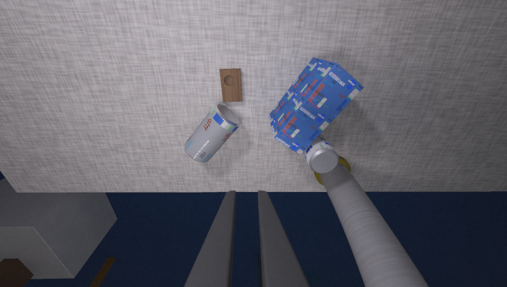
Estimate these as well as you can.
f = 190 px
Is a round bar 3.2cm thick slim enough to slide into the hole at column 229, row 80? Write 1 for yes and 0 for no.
0
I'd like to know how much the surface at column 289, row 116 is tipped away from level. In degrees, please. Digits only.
89
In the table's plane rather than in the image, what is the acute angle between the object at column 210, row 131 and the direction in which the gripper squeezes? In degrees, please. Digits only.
50
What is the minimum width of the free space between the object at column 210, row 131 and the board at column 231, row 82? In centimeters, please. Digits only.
0.6
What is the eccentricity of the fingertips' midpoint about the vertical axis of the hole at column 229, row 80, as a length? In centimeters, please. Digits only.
4.6
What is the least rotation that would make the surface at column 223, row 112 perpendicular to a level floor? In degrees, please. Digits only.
1
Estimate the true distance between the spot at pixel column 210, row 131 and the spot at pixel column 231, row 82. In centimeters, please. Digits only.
11.1
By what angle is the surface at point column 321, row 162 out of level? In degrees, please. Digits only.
0
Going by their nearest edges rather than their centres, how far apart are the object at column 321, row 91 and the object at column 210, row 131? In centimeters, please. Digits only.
6.4
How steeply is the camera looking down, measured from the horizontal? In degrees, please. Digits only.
62
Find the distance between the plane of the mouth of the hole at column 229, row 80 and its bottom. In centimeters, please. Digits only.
0.6
